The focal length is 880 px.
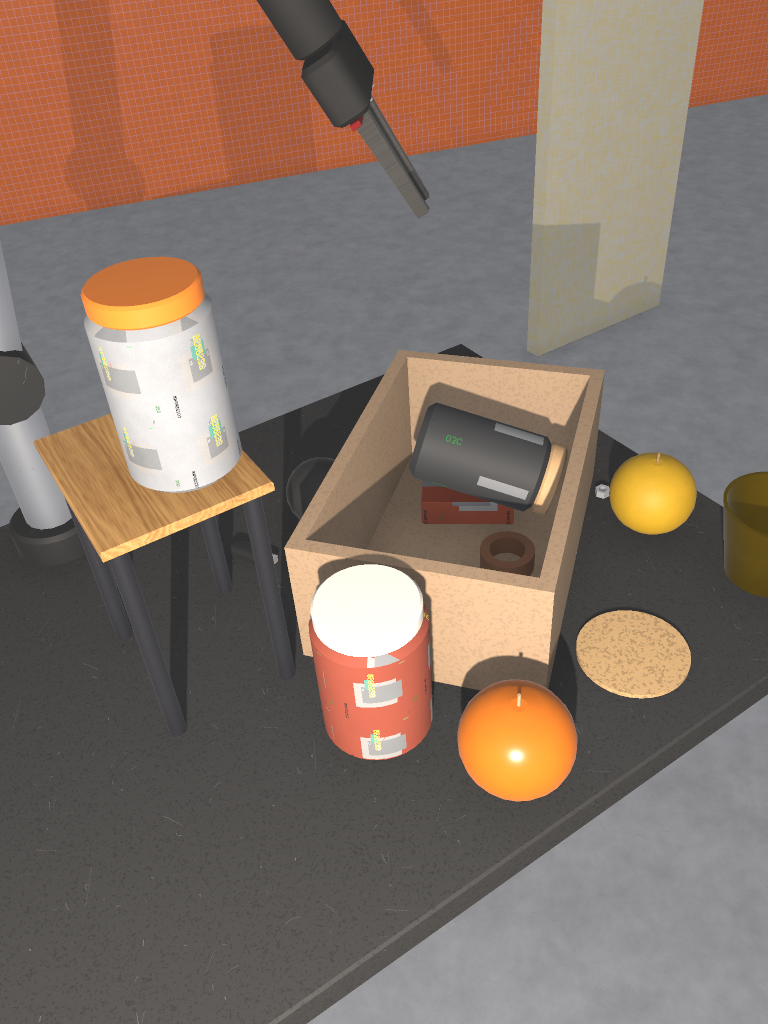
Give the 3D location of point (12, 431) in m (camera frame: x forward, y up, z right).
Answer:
(0.758, 0.069, -0.319)

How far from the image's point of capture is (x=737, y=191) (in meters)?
3.216

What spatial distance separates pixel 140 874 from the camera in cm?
59.3

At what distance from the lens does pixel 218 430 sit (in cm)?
56.5

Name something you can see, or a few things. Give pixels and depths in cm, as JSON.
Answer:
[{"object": "jar", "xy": [372, 660], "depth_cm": 57.9}]

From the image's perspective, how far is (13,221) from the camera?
342.1cm

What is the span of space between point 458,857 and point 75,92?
11.095ft

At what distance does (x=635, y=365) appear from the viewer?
2335 millimetres

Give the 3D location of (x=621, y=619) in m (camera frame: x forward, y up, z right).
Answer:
(0.737, -0.090, 0.198)

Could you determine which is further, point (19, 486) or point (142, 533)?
point (19, 486)

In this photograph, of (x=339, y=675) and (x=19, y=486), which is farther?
(x=19, y=486)

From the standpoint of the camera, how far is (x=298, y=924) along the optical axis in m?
0.560

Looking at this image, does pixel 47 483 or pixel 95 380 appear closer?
pixel 47 483

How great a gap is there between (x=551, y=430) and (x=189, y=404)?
43.2cm

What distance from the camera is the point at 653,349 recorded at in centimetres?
239.3

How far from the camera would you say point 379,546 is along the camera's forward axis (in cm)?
82.7

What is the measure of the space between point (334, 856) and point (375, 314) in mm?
2216

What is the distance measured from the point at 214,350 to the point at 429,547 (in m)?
0.343
